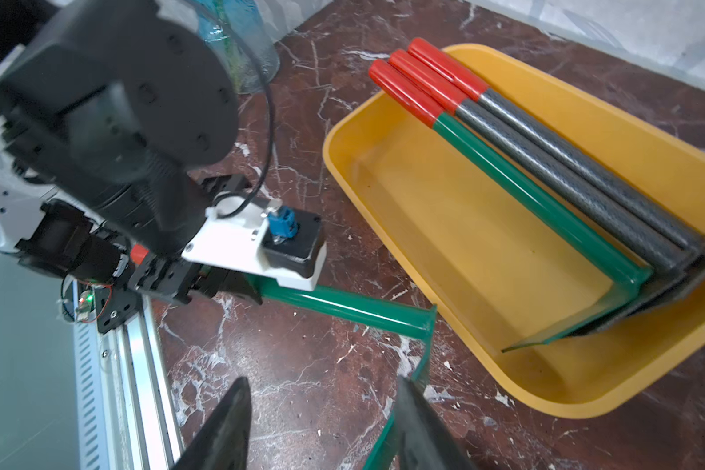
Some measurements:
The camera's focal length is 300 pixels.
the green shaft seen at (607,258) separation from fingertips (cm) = 31
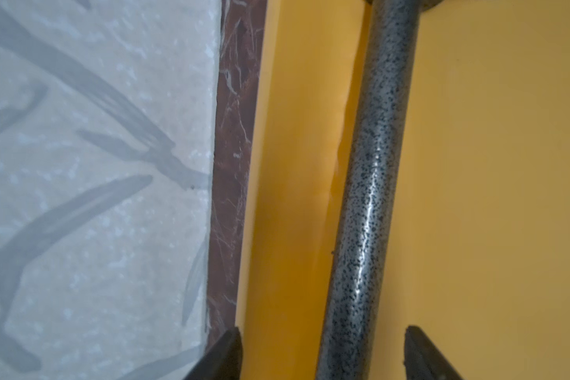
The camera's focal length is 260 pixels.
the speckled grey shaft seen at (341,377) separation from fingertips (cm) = 2
